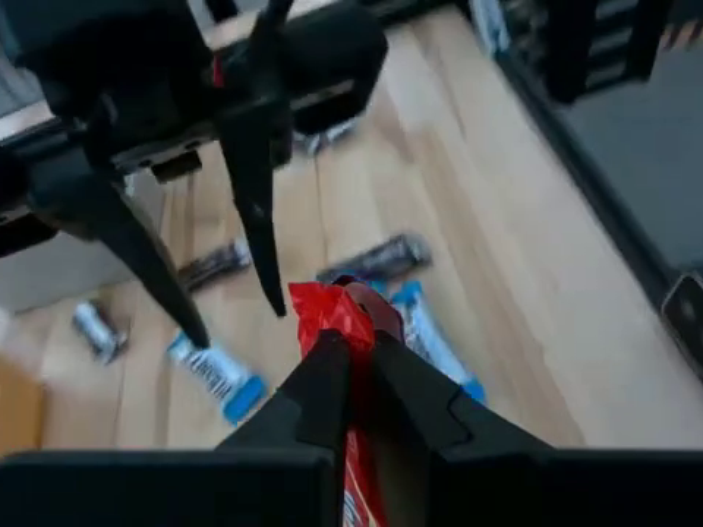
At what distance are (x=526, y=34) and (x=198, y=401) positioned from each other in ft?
1.644

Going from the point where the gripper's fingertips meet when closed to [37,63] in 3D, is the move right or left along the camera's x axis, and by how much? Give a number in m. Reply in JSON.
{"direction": "left", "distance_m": 0.094}

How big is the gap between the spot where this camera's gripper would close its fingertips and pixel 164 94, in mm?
123

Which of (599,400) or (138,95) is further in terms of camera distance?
(599,400)

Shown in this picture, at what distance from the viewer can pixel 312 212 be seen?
0.402 metres

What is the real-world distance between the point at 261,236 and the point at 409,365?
0.351 feet

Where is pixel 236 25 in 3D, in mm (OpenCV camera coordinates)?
(-154, -318, 622)

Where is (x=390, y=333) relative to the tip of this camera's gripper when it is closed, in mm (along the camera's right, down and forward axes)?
(8, -3, 5)

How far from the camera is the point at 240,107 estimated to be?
173 millimetres

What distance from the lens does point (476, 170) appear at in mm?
381

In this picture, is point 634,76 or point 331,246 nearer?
point 331,246

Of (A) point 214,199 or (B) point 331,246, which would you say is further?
(A) point 214,199

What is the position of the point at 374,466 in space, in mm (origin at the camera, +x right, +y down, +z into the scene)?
(4, 39, 91)

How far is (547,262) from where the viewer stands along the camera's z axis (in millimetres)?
319

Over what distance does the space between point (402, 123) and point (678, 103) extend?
1.280m

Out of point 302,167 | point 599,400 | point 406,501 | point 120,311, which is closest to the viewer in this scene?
point 406,501

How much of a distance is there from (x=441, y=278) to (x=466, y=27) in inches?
12.02

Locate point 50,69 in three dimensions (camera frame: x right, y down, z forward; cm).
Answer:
(-9.7, -6.2, 14.4)

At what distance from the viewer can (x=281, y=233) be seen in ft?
1.305

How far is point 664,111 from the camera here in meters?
1.343

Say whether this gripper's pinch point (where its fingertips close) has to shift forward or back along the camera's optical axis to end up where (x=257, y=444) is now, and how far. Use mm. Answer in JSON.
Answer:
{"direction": "back", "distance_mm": 53}

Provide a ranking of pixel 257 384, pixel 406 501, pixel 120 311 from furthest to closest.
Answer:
pixel 120 311
pixel 257 384
pixel 406 501

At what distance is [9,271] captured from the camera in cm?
37.7

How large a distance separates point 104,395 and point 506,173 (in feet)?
1.156

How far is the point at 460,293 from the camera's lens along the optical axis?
32.2 centimetres

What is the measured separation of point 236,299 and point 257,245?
0.665 feet

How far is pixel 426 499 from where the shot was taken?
0.062 m
